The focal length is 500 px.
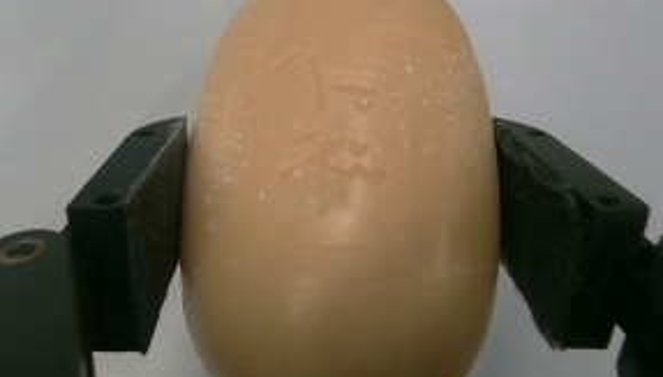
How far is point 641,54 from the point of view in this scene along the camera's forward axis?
150 mm

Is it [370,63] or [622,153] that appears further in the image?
[622,153]

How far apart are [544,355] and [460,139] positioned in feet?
0.251

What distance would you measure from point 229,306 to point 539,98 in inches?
4.33

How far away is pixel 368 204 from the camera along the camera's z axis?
0.265 ft

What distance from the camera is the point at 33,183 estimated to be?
0.139m

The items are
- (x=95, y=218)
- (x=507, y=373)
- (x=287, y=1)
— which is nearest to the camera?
(x=95, y=218)

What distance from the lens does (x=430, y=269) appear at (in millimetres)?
82

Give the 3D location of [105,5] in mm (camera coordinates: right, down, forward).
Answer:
(-70, -56, 147)

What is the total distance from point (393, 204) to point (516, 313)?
0.074 m

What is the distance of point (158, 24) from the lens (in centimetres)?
14.7

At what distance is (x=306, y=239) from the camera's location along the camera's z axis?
0.262 ft

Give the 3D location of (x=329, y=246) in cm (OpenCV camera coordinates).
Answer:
(-0.1, 0.9, 7.9)

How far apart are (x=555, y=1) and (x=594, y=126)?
40mm

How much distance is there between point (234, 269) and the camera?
83mm

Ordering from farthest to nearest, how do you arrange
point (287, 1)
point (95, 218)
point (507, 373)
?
point (507, 373)
point (287, 1)
point (95, 218)

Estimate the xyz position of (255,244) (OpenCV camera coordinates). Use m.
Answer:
(-0.013, 0.009, 0.082)

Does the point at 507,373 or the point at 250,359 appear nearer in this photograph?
the point at 250,359

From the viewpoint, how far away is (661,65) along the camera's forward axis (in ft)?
0.492

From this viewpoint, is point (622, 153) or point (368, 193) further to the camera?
point (622, 153)

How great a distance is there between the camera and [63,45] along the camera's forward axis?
0.145 m

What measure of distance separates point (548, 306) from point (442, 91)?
4.1 cm

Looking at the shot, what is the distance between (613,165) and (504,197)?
2.55 inches
